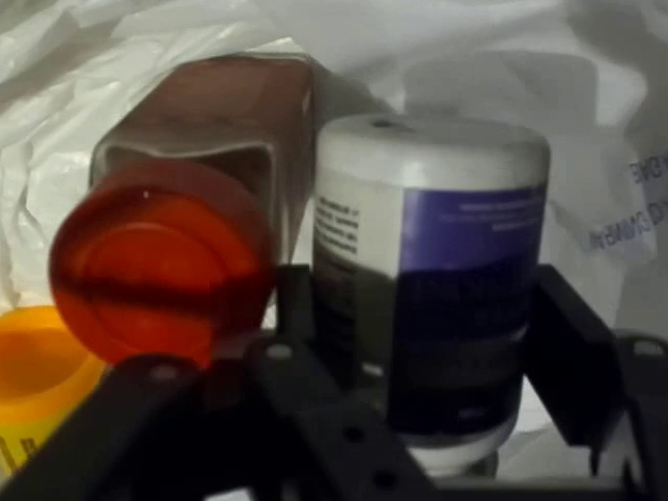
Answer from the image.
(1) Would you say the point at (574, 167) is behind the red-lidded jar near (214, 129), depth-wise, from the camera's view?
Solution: Yep
